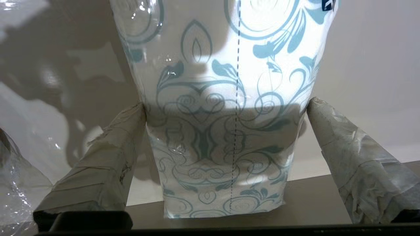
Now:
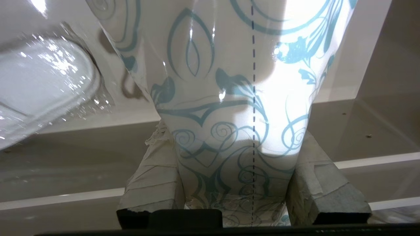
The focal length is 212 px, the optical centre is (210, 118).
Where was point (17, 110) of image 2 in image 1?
out of view
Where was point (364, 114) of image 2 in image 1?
out of view
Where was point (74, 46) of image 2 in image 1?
out of view
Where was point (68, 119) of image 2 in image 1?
out of view
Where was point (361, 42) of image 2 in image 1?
out of view
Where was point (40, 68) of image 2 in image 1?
out of view
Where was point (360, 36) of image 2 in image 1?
out of view
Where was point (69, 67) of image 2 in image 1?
out of view
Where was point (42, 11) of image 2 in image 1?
out of view
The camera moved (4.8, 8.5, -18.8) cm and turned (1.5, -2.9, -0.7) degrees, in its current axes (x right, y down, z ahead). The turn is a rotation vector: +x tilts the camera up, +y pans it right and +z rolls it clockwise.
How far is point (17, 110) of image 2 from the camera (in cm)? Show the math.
In image 1: out of view, so can't triangulate
Depth: about 29.1 cm
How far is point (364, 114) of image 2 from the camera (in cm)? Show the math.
In image 1: out of view, so can't triangulate
Depth: about 36.9 cm
